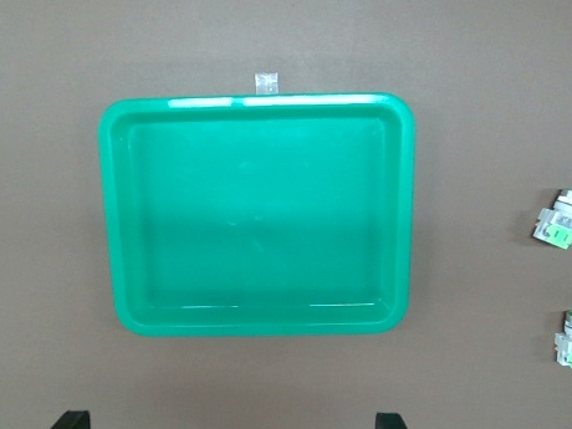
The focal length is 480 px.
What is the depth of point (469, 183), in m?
0.540
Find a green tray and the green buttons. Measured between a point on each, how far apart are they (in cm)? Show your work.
Green tray: at (255, 218), depth ≈ 55.1 cm
Green buttons: at (560, 220), depth ≈ 52.3 cm
Gap in the image plane ≈ 33.4 cm
Depth gap = 55.1 - 52.3 = 2.8 cm
Distance = sqrt(gap in the image plane^2 + depth gap^2) = sqrt(33.4^2 + 2.8^2) = 33.5 cm
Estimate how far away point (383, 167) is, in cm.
53.3
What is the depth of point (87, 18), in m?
0.509
